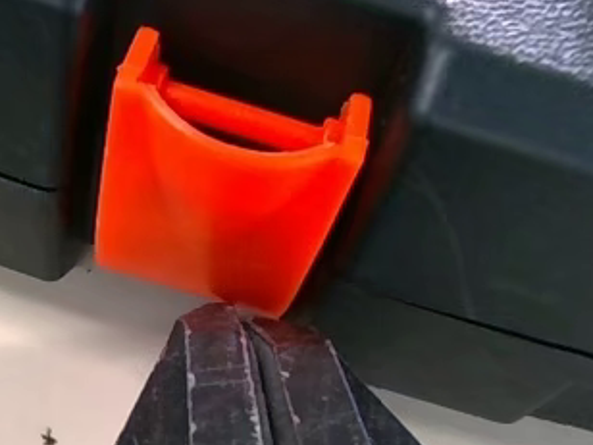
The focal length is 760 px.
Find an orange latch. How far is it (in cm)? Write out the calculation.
Pixel: (230, 191)
Edges: (104, 141), (339, 214)
Apparent size = √((339 − 104)² + (214 − 141)²) = 246 px
True size ≈ 2.5 cm
Distance from the camera = focal length × true size ÷ apparent size = 760 × 2.5 ÷ 246 = 7.7 cm
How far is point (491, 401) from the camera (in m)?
0.10
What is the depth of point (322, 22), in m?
0.07
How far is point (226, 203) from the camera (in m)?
0.08
